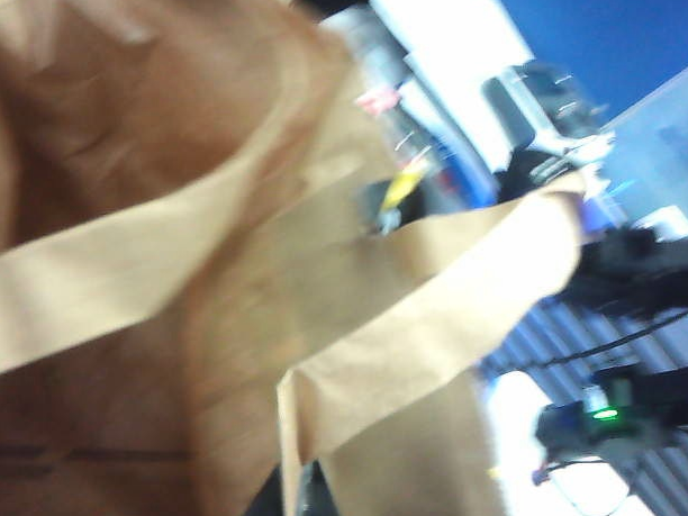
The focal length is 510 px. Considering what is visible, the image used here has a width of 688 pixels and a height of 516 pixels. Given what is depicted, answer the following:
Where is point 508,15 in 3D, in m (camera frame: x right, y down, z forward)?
(0.255, -0.377, 0.795)

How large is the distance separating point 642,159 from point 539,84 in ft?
1.098

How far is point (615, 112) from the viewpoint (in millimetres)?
778

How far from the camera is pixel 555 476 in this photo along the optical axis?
58.5 cm

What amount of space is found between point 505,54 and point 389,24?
206mm

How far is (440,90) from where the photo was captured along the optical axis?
63.6cm

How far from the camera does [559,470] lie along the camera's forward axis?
1.922 ft

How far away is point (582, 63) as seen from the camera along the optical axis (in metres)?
0.772

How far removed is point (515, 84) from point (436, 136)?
0.112m

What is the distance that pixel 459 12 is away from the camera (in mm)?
723

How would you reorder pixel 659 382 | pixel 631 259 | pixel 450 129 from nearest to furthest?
1. pixel 631 259
2. pixel 659 382
3. pixel 450 129

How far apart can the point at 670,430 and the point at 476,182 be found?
1.138 feet

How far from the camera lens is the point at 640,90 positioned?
2.463 ft

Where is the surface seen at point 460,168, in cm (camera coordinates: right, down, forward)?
(15.2, -11.8, 66.7)

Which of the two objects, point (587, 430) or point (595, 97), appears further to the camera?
point (595, 97)

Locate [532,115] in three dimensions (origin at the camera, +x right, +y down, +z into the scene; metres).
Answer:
(0.228, -0.173, 0.620)

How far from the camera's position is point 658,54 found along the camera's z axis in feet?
2.364

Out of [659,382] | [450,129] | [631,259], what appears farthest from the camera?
[450,129]

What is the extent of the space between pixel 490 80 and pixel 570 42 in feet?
0.732

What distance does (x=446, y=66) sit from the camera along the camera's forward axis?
0.638 meters

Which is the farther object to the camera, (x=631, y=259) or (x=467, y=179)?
(x=467, y=179)

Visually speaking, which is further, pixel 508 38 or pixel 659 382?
pixel 508 38

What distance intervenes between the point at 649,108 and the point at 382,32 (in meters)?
0.438
